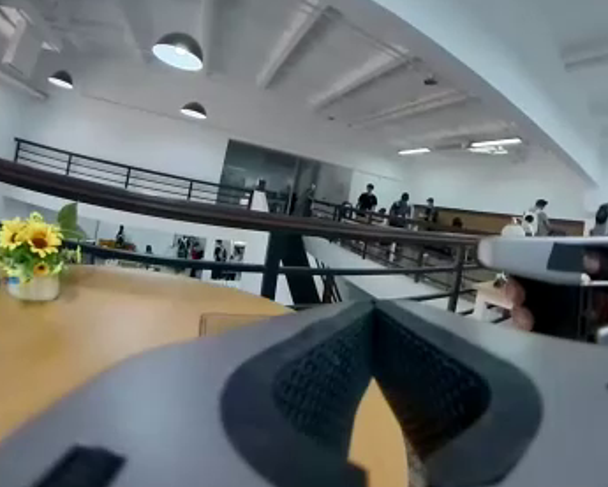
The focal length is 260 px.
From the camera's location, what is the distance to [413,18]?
1.014 m

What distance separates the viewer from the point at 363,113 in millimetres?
5404

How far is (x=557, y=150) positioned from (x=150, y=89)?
708.5 centimetres

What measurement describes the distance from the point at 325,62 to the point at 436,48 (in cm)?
352.7

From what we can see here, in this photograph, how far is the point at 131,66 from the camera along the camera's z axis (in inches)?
175.82

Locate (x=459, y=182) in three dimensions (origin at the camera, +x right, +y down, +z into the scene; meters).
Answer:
(3.505, -1.277, 5.261)

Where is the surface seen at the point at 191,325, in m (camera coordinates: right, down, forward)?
(-0.260, 0.192, 0.629)

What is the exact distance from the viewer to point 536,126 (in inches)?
65.98

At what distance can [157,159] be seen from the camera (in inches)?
206.35

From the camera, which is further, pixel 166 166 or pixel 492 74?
pixel 166 166

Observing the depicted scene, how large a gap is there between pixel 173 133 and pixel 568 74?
7075 millimetres

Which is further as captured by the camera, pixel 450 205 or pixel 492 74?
pixel 450 205

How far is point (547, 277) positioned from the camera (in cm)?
12.7

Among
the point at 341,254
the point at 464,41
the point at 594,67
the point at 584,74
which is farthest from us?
the point at 341,254

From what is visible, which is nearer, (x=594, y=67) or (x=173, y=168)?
(x=594, y=67)

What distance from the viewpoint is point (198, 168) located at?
218.27 inches

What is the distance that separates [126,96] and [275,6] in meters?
3.766

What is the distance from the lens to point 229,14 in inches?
123.09

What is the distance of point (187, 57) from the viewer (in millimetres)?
2032

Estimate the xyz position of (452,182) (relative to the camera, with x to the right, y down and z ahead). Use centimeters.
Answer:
(339.3, -130.5, 539.2)

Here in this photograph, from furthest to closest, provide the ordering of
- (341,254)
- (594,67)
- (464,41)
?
(341,254), (594,67), (464,41)

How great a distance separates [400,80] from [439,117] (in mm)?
1397

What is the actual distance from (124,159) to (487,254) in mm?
6374
